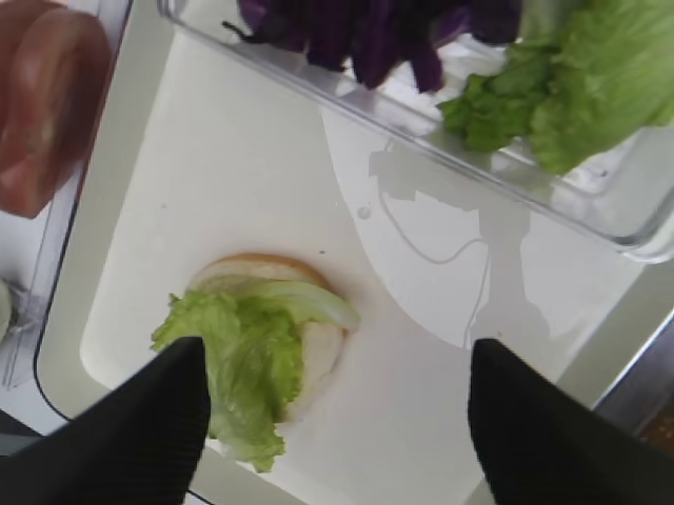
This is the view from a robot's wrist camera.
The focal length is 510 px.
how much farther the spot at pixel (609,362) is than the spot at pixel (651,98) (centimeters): 4.5
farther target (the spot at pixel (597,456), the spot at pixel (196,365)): spot at pixel (196,365)
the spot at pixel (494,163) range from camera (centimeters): 21.7
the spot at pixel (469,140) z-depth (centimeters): 19.3
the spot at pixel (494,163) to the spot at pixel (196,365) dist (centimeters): 15.6
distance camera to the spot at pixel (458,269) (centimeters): 23.8
